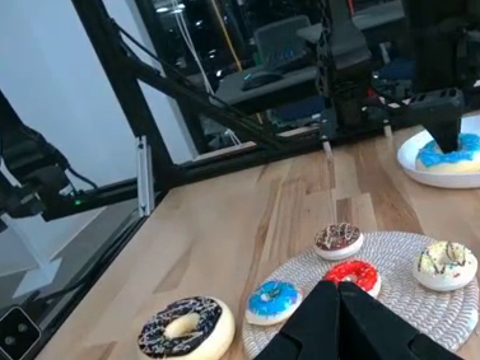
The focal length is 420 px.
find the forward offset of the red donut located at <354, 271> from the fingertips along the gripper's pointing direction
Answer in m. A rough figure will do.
0.21 meters.
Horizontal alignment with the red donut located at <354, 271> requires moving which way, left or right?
Right.
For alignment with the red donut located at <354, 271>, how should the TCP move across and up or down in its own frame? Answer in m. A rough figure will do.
Right by 0.03 meters, then down by 0.10 meters.
